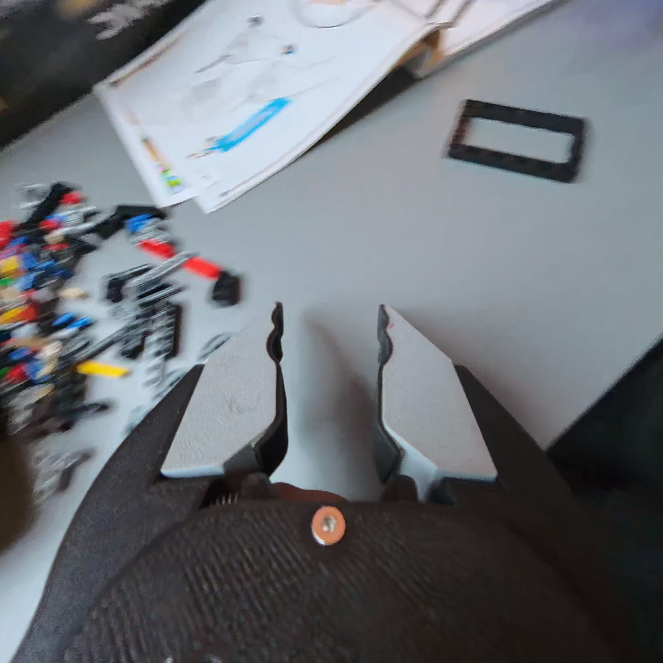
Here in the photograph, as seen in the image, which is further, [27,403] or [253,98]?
[253,98]

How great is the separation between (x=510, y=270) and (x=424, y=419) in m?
0.147

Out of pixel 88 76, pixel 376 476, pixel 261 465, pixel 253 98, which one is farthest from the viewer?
pixel 88 76

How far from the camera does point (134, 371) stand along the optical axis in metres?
0.170

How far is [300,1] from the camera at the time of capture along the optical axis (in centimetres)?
23.8

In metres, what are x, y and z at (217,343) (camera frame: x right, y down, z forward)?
(-0.069, 0.007, 0.168)

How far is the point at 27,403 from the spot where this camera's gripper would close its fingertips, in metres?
0.183

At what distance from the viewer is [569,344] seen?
157 mm

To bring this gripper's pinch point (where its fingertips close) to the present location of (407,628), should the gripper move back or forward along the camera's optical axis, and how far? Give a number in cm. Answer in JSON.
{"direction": "back", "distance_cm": 11.3}

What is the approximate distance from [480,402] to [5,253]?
0.991ft

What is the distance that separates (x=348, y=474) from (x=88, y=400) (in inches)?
6.26

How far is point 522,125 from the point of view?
8.32 inches

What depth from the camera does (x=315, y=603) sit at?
0.136 ft

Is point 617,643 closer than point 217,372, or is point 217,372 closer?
point 617,643

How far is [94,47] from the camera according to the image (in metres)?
0.251

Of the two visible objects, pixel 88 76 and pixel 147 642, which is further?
pixel 88 76

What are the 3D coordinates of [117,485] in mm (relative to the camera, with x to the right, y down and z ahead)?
(-46, 33, 60)

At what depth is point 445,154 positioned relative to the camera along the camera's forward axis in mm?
206

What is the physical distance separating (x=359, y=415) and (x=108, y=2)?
0.402 meters

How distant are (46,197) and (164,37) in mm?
212

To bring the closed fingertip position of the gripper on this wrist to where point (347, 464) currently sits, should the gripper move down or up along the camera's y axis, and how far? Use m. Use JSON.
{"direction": "down", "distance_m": 0.084}

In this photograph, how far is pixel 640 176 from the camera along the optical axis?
0.189 meters

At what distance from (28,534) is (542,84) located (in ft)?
1.497

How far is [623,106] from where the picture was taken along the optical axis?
21.1 centimetres

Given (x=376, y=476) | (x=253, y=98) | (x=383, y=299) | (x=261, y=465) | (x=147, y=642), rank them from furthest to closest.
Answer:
1. (x=253, y=98)
2. (x=383, y=299)
3. (x=376, y=476)
4. (x=261, y=465)
5. (x=147, y=642)

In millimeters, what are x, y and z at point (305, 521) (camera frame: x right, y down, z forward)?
(-5, 34, 50)

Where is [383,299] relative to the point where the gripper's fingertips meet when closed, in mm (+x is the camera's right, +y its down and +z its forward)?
(33, -5, 22)
